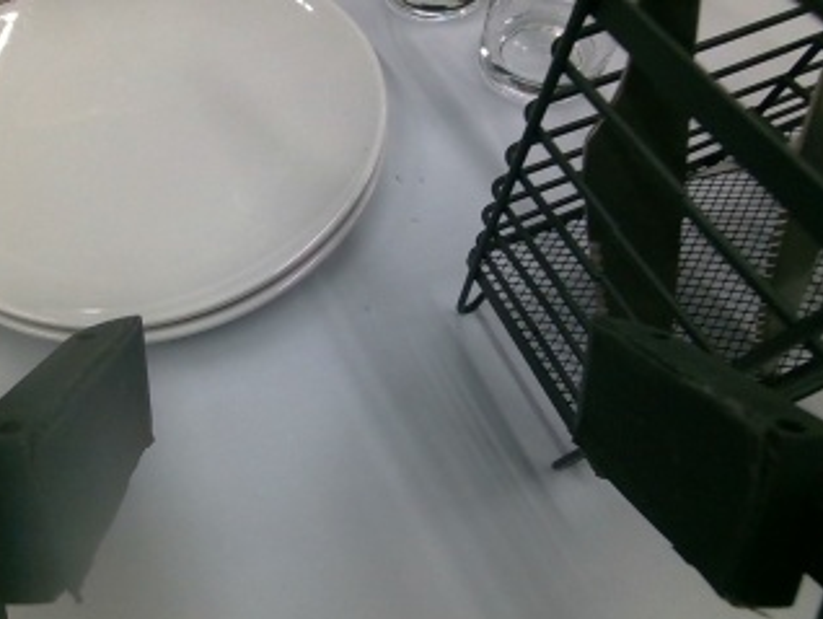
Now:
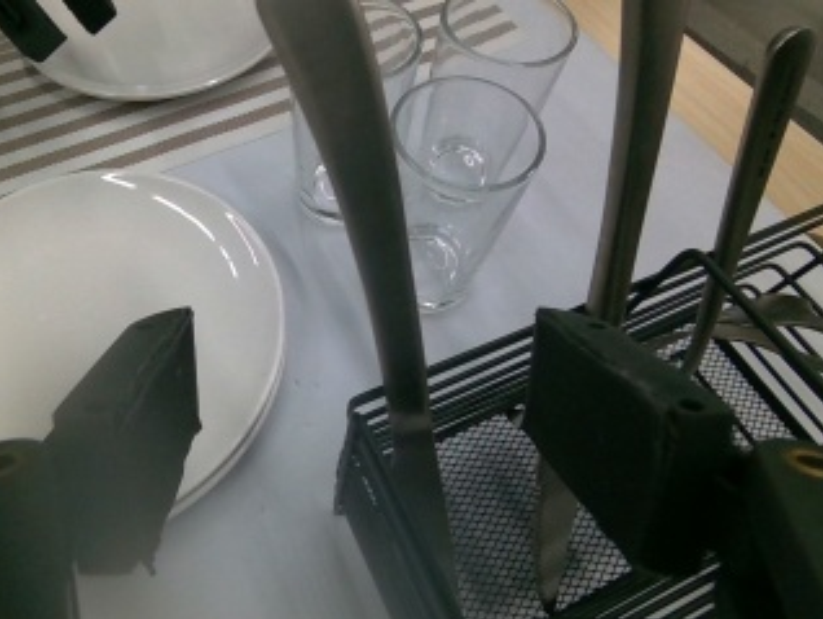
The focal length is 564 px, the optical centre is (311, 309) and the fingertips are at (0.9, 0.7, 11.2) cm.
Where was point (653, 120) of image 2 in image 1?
out of view
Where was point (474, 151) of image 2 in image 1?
out of view
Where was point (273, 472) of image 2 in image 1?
[376, 270]
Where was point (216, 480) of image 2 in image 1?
[301, 274]
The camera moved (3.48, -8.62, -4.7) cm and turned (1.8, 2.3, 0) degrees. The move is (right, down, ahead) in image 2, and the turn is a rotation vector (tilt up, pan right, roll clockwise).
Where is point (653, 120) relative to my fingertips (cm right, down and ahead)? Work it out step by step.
Match in image 1: out of view, so can't triangulate
Depth by eye ≈ 13.5 cm
Right of the camera = (x - centre x) · depth / focal length = (653 - 311) · 13.5 / 564 = 8.2 cm
Down from the camera = (y - centre y) · depth / focal length = (120 - 309) · 13.5 / 564 = -4.5 cm
From the fingertips = (right, down, depth) - fingertips = (8.2, -4.5, 13.5) - (0.9, 0.7, 11.2) = (7.3, -5.2, 2.3) cm
Between the fingers? no
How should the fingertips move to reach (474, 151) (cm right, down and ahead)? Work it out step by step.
Match in image 1: out of view, so can't triangulate
Depth by eye ≈ 26.3 cm
Right of the camera = (x - centre x) · depth / focal length = (474 - 311) · 26.3 / 564 = 7.6 cm
Down from the camera = (y - centre y) · depth / focal length = (151 - 309) · 26.3 / 564 = -7.4 cm
From the fingertips = (right, down, depth) - fingertips = (7.6, -7.4, 26.3) - (0.9, 0.7, 11.2) = (6.7, -8.1, 15.1) cm
Between the fingers? no
